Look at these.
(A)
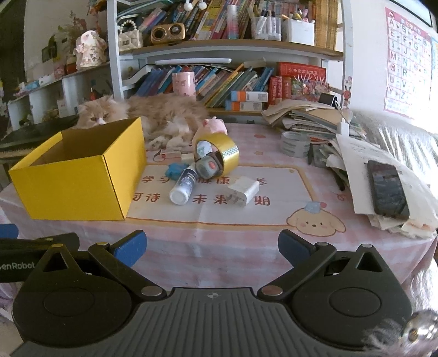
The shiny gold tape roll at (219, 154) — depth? 38.7 cm
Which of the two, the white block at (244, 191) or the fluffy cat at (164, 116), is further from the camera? the fluffy cat
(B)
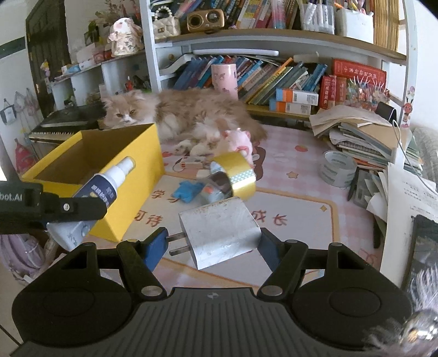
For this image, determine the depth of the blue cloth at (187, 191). 36.7 cm
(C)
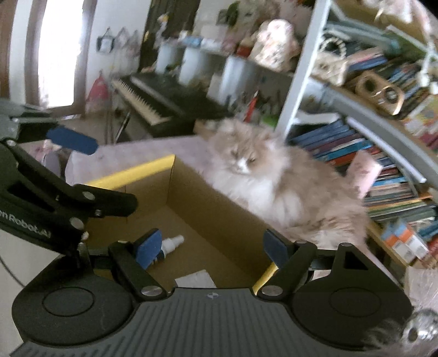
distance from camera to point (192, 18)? 126.0 cm
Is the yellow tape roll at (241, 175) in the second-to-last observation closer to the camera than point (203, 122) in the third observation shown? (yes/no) yes
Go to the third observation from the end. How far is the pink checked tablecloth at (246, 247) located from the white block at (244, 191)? 9.8 cm
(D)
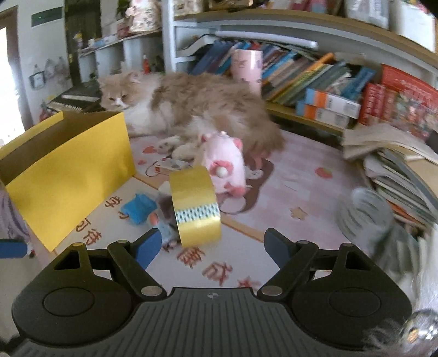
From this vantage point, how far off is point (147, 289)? 5.7 cm
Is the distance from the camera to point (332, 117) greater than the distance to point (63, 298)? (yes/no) yes
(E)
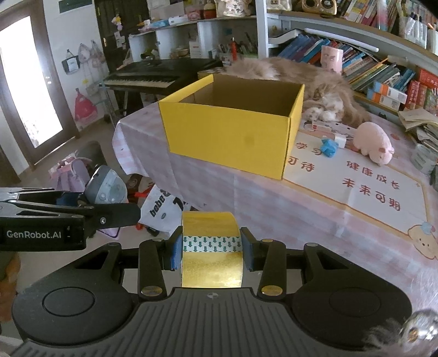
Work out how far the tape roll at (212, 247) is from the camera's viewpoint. 11.2 cm
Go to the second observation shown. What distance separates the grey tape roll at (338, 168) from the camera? 35.2 cm
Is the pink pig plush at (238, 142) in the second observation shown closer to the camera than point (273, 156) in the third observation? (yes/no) yes
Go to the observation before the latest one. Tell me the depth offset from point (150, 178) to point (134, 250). -25.4 cm
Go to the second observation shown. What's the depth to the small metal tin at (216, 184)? 33.3 cm
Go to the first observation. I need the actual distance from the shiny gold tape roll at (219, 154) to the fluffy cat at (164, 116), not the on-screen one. 30.5 cm
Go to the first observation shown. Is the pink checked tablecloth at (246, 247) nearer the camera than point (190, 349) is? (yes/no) no
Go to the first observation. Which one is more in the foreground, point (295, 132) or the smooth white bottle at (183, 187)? the smooth white bottle at (183, 187)
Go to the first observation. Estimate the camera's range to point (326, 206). 32.7 cm
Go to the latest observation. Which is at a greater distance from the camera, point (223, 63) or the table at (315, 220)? point (223, 63)
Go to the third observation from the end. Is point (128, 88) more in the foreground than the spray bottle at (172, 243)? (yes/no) no
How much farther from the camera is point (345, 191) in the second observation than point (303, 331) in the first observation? 32.1 cm
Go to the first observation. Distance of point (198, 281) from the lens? 33.0 cm
